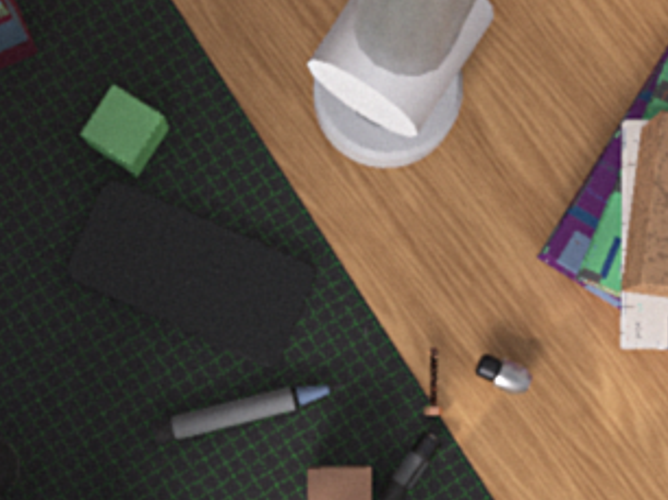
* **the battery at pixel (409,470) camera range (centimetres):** 85
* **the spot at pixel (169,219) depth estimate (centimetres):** 87
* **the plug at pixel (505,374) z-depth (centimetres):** 85
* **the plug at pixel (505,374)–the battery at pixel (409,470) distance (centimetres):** 8
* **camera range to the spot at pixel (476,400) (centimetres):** 87
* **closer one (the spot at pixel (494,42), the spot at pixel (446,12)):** spot at pixel (446,12)
